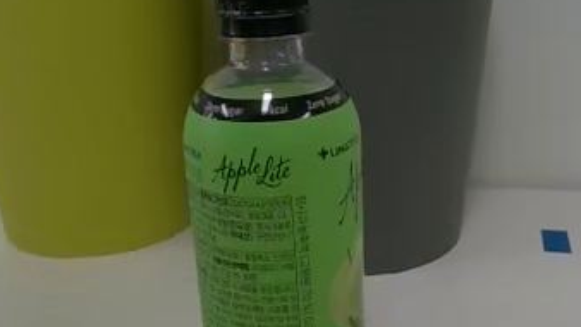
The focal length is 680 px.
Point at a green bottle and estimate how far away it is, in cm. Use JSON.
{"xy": [272, 162], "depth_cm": 21.4}
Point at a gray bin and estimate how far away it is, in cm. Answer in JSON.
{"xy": [406, 21], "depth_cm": 38.2}
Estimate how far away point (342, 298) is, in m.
0.24
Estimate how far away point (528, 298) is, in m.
0.42
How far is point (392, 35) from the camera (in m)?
0.38
